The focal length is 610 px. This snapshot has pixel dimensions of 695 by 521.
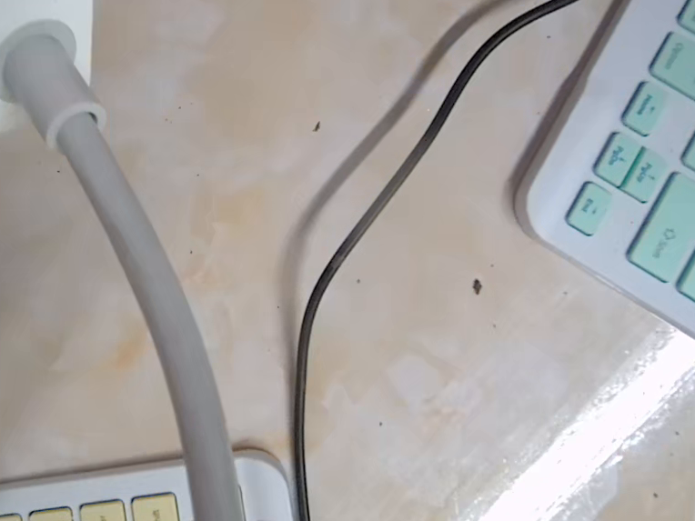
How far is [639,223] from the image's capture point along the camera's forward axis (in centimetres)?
21.4

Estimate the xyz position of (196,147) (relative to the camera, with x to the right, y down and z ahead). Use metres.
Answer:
(-0.050, -0.035, 0.193)

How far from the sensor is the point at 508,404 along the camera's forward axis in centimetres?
21.3

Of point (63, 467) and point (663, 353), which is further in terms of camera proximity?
point (663, 353)

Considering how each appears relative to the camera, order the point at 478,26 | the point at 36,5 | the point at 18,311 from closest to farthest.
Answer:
the point at 36,5 < the point at 18,311 < the point at 478,26

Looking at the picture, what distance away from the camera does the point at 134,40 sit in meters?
0.188

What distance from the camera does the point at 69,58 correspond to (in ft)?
0.318

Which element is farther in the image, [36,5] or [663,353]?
[663,353]

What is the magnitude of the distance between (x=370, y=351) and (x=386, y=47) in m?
0.092

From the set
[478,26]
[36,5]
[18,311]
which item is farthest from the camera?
[478,26]

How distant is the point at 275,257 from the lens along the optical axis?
199 millimetres

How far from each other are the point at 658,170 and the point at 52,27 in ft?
0.610

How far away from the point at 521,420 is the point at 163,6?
0.170m

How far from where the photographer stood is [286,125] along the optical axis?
0.648 ft

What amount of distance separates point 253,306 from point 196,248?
0.084 feet

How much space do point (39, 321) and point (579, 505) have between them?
7.14 inches

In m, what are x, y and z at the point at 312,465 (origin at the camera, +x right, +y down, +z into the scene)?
(-0.013, 0.062, 0.203)

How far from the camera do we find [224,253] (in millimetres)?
196

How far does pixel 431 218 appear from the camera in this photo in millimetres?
207

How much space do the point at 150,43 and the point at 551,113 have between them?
13.1cm

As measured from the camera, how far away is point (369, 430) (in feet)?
0.676

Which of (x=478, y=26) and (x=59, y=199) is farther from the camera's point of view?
(x=478, y=26)

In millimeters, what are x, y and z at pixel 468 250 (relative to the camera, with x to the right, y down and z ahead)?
(36, -4, 209)
